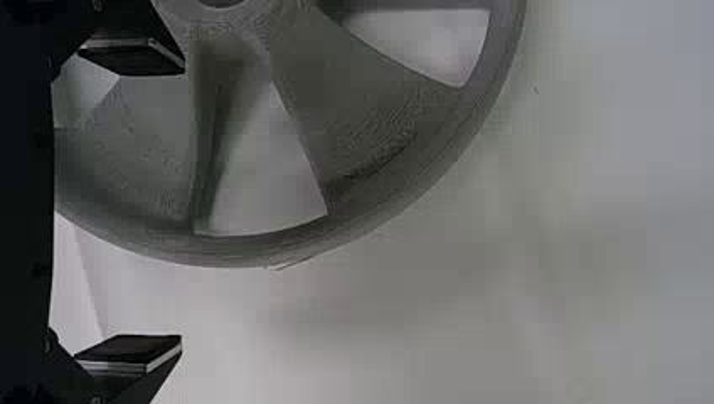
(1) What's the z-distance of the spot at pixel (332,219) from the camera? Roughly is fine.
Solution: 173 mm
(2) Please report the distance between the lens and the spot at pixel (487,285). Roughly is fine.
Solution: 200 mm
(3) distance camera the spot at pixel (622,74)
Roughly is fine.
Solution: 203 mm
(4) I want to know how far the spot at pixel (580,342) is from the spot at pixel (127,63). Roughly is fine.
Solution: 250 mm
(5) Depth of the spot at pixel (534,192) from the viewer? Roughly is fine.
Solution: 202 mm
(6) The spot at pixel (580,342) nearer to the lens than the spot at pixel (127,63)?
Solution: nope
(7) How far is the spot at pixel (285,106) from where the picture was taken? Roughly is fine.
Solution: 194 mm
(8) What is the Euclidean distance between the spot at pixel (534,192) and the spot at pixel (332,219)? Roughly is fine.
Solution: 115 mm
